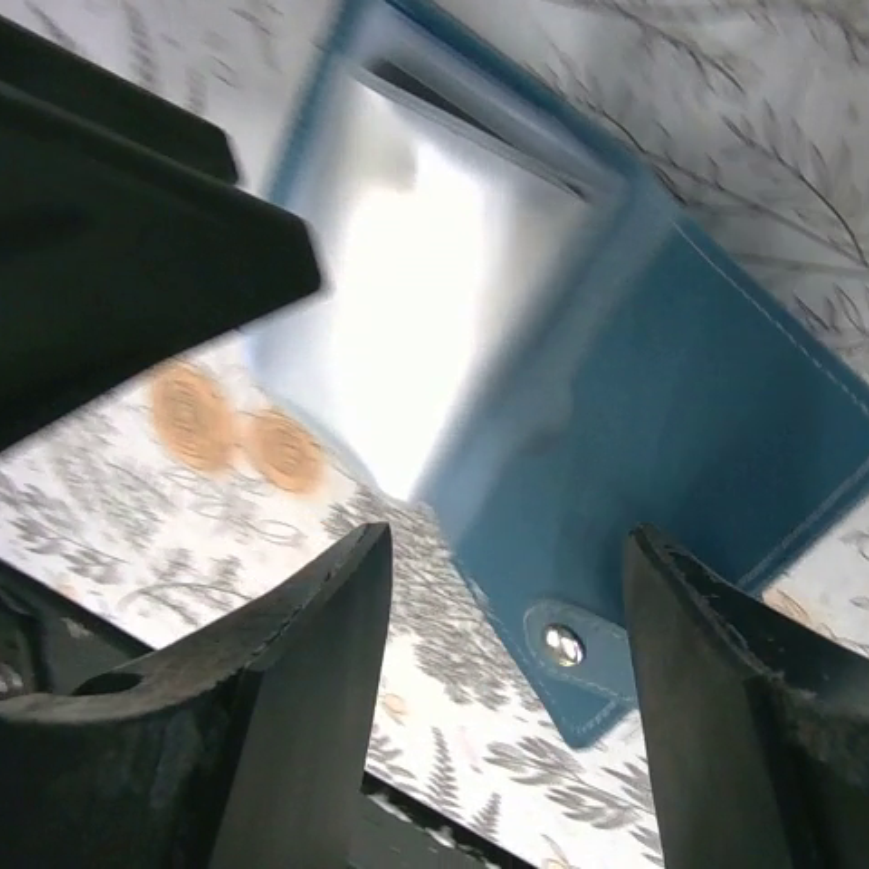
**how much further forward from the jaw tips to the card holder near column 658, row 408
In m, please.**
0.023 m

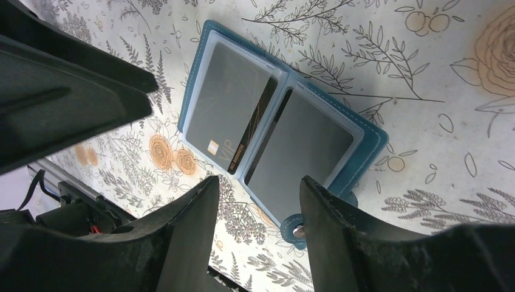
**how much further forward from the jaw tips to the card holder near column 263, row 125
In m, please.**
0.049 m

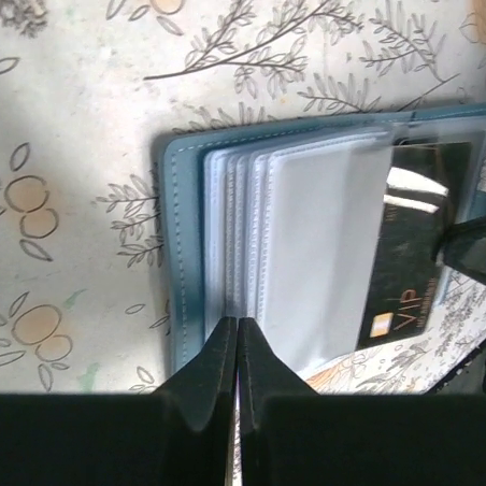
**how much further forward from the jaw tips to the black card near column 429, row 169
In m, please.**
0.057 m

